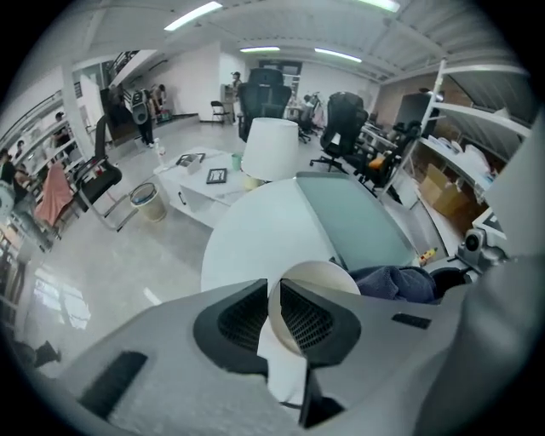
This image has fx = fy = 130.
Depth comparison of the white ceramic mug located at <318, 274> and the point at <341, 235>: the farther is the point at <341, 235>.
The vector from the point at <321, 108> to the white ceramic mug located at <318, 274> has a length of 341.9cm.
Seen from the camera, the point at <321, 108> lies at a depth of 225.5cm.
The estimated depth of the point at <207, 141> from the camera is 231.5cm.
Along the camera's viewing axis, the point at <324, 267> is 12.2cm out.
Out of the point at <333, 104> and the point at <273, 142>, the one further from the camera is the point at <333, 104>.
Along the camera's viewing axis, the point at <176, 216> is 98.1cm out.
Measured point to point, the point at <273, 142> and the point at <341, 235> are 30.7cm apart.
